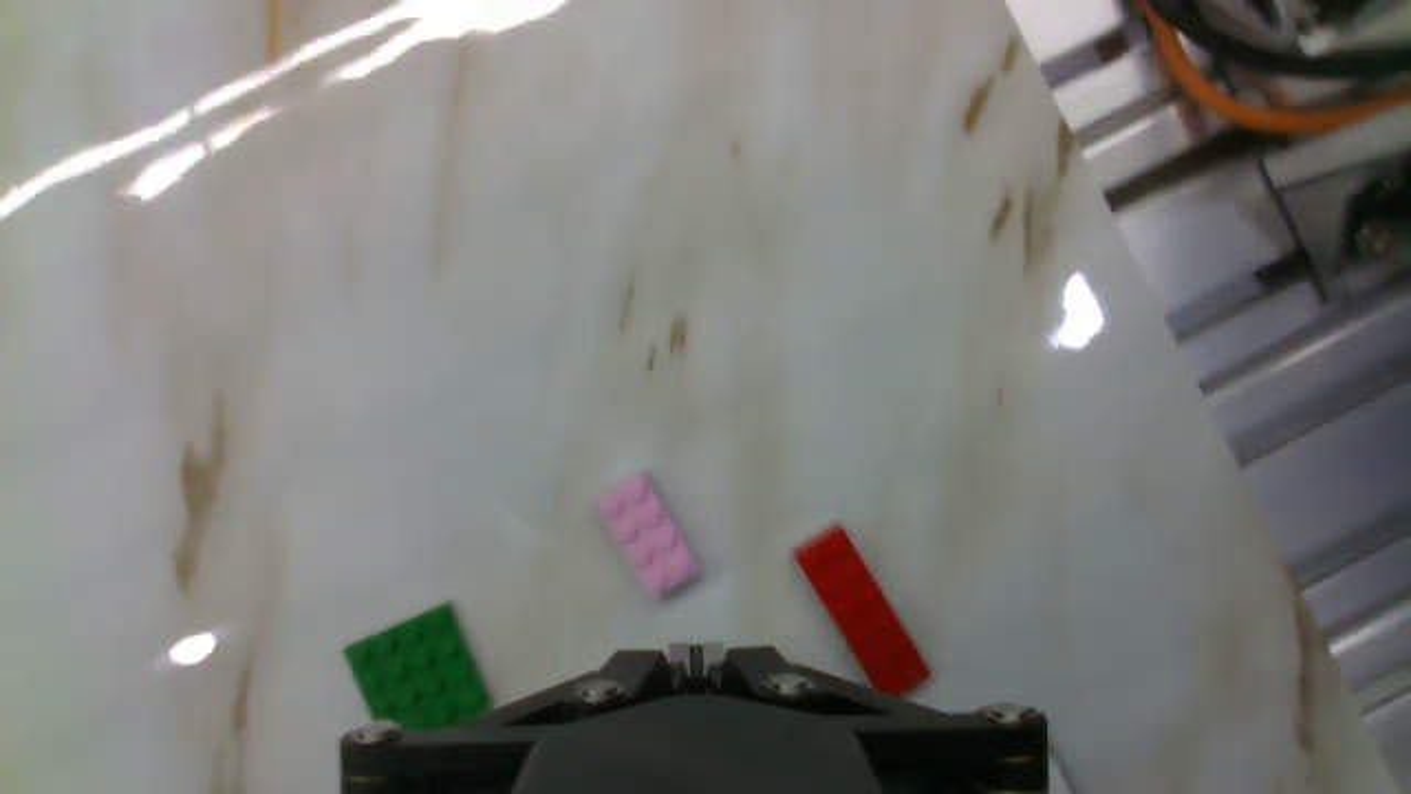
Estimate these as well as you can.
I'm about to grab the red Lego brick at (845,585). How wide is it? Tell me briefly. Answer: Approximately 16 mm.
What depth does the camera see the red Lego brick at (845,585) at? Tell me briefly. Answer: 282 mm from the camera.
